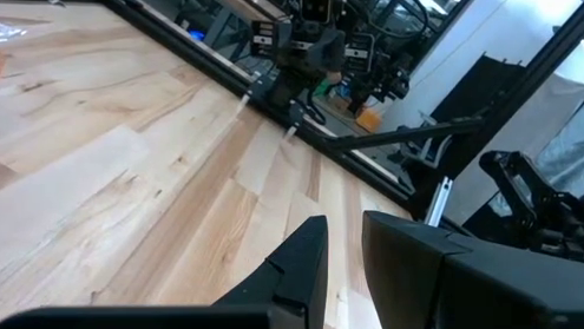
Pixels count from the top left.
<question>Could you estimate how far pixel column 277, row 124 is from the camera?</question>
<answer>Around 79.3 cm.</answer>
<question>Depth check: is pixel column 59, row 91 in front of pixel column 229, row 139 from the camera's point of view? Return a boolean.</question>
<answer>True</answer>
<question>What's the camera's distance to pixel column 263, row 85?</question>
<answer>Around 83.6 cm.</answer>
